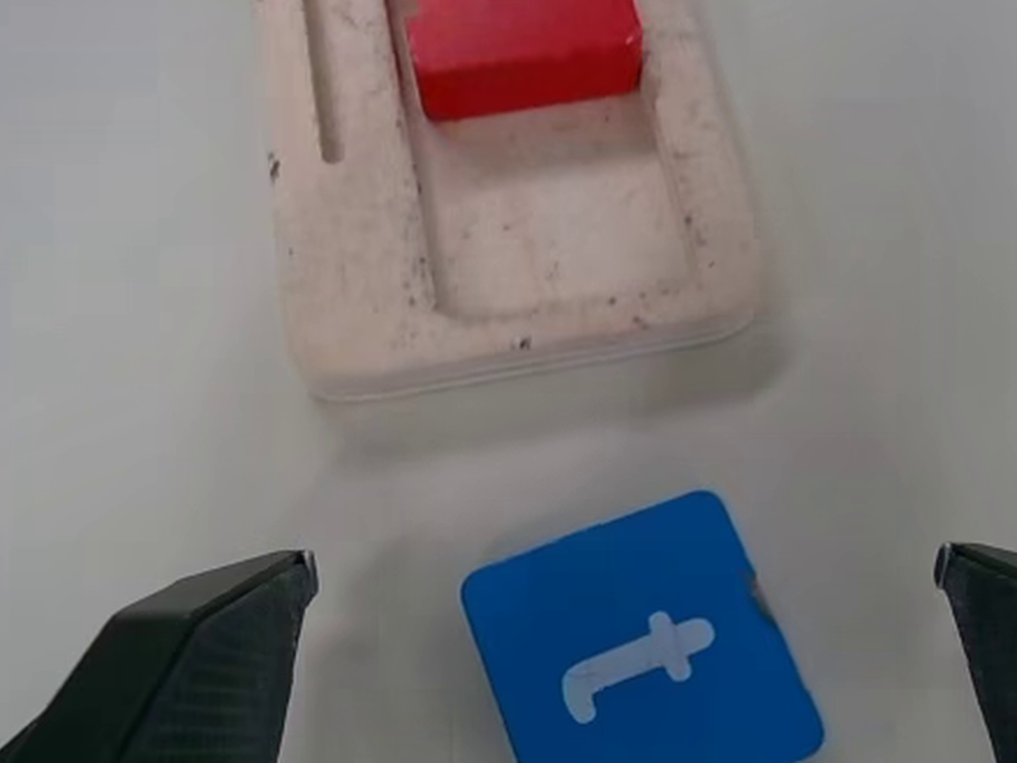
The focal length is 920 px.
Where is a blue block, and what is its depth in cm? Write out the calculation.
Pixel: (650, 690)
Edge pixels: (503, 719), (772, 619)
Apparent size = √((772 − 503)² + (719 − 619)²) = 287 px
True size ≈ 3.0 cm
Distance from the camera = focal length × true size ÷ apparent size = 920 × 3.0 ÷ 287 = 9.6 cm
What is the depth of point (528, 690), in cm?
9.5
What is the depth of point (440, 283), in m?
0.119
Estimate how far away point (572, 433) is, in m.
0.122
